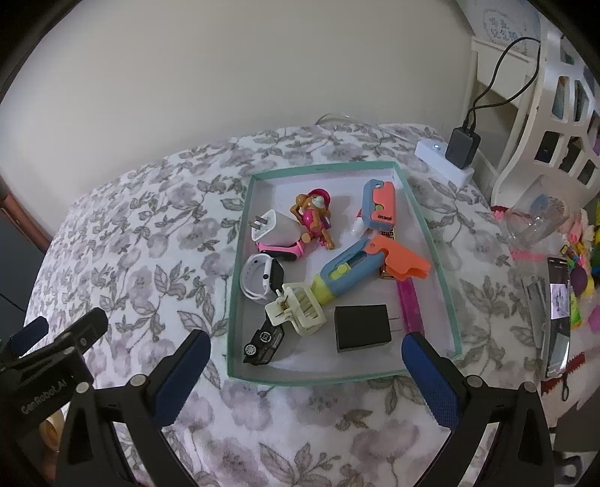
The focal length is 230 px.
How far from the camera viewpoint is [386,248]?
0.757ft

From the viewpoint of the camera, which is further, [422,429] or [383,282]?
[383,282]

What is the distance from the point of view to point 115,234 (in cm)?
37.7

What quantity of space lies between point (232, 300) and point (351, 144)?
360 mm

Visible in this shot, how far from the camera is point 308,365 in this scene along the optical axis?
21.7 centimetres

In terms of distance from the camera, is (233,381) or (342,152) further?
(342,152)

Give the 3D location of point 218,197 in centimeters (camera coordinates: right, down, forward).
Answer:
(-14.8, -11.4, 36.7)

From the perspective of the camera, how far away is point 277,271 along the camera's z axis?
251 millimetres

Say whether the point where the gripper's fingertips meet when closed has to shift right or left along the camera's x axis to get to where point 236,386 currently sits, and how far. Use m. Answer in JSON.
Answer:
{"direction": "left", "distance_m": 0.074}

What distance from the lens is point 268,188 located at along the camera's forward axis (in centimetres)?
35.5

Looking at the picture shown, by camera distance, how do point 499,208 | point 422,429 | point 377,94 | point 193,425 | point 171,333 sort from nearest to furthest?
1. point 422,429
2. point 193,425
3. point 171,333
4. point 499,208
5. point 377,94

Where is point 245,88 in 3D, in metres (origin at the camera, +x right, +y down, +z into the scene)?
(-0.135, -0.405, 0.405)

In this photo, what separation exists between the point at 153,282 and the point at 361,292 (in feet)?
0.977

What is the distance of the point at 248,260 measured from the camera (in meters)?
0.268

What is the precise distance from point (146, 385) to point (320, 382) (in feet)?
0.521

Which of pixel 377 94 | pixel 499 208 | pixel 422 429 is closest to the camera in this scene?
pixel 422 429

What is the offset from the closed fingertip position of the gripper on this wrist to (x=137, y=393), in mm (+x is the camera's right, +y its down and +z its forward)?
(-59, 9, -74)

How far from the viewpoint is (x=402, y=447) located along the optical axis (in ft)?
0.524

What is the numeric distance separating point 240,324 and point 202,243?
0.150 m

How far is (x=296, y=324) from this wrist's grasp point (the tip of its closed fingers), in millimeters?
81

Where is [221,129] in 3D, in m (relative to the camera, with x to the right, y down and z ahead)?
(-0.212, -0.344, 0.491)

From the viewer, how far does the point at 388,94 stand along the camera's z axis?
1.334ft

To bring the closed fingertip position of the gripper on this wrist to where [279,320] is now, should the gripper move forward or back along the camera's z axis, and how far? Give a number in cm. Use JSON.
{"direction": "forward", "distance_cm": 7.6}

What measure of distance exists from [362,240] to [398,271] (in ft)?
0.179

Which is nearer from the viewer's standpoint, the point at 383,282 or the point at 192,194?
the point at 383,282

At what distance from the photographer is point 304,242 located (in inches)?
10.57

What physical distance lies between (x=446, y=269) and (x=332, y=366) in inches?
7.20
